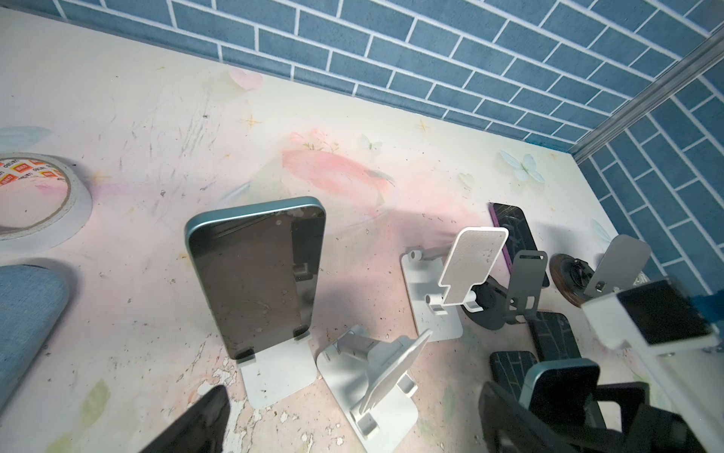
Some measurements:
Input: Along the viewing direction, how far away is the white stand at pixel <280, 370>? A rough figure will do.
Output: 25 cm
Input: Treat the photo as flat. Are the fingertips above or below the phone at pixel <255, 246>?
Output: below
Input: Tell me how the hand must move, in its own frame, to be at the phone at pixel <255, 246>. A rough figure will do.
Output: left by 5 cm, up by 3 cm and forward by 6 cm
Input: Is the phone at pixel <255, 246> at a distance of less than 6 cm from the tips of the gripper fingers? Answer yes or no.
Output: no
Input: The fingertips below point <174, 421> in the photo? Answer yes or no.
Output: no
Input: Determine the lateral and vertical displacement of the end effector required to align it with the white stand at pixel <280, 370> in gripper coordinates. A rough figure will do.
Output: left by 7 cm and down by 12 cm
